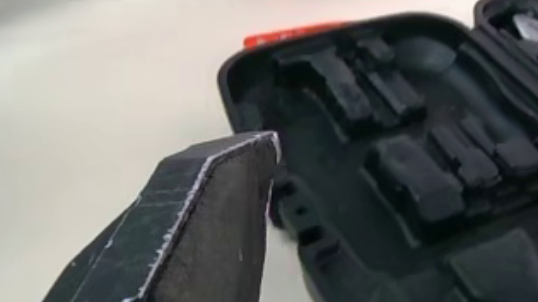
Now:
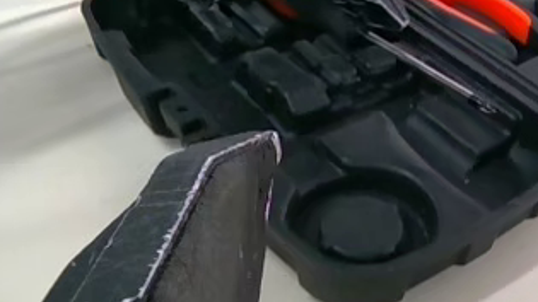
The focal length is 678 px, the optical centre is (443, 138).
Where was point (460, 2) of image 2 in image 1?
out of view
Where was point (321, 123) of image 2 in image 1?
[453, 232]
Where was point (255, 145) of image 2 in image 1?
on the gripper
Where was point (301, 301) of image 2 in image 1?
out of view
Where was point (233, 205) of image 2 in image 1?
on the gripper
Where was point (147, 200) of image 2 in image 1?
on the gripper
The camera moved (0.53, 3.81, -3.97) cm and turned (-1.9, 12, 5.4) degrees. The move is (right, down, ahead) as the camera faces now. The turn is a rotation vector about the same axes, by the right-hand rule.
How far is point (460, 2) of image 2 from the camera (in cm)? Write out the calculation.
Same point in image 1: out of view, so can't triangulate
Estimated depth ~ 40.4 cm
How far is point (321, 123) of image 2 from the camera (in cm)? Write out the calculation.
Same point in image 1: (453, 232)
Lens distortion: small
Corrected for the turn = (453, 232) rotated by (1.9, -12, -5.4) degrees = (318, 216)
Disparity in y = 216 - 123 = 93 px
Pixels from centre = 216 - 138 = 78 px
Depth = (focal length * move down - pixels from centre * move ahead) / disparity = (678 * 3.81 - 78 * (-3.97)) / 93 = (2583.18 - (-309.66)) / 93 = 2892.84 / 93 = 31.1 cm
